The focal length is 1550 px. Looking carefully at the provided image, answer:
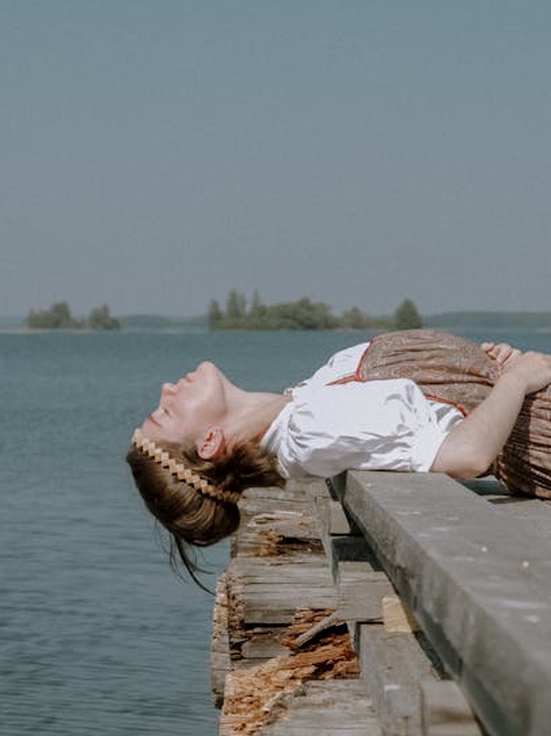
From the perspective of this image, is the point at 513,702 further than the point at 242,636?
No

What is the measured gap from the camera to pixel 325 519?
575 centimetres

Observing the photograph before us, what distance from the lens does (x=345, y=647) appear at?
17.8 feet

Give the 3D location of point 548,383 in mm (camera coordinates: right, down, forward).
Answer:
(845, 48, 4797)

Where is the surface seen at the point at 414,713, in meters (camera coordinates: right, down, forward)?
(0.27, 0.66, 2.97)

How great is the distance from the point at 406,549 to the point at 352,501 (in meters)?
1.14

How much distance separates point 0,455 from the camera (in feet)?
109

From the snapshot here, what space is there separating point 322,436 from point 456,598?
2034 mm

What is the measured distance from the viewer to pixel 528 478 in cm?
486

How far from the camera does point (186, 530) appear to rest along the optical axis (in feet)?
15.1

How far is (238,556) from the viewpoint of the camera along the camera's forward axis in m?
7.39

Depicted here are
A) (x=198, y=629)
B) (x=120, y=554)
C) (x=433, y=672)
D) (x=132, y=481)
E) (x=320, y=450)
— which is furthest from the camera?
(x=120, y=554)

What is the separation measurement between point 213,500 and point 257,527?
327 centimetres

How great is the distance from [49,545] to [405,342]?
13.6m

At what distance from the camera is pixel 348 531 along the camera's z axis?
485 cm

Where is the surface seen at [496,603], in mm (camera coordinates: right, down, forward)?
(300, 320, 2107)

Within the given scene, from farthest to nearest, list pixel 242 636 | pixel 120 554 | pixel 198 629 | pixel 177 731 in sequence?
pixel 120 554 → pixel 198 629 → pixel 177 731 → pixel 242 636

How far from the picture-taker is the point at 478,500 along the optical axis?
3.39m

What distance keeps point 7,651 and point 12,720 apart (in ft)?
6.22

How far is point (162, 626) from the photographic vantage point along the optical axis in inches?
509

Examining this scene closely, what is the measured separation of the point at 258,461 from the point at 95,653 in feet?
25.9

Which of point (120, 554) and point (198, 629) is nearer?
point (198, 629)
